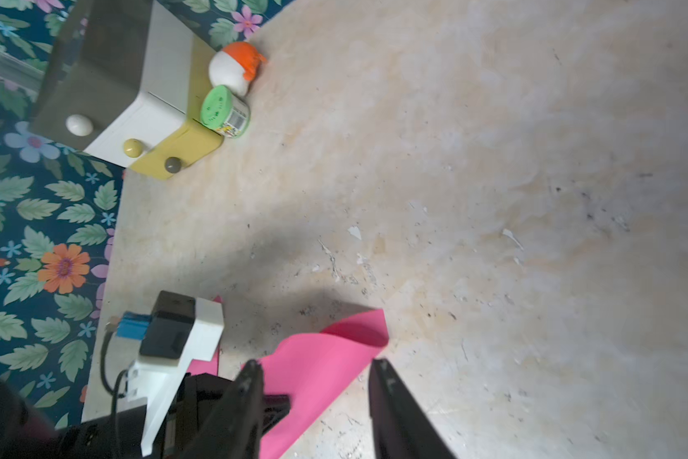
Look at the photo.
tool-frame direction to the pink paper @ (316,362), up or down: down
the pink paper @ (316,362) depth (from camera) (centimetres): 24.4
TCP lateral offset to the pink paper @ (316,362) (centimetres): 0.6 to the right
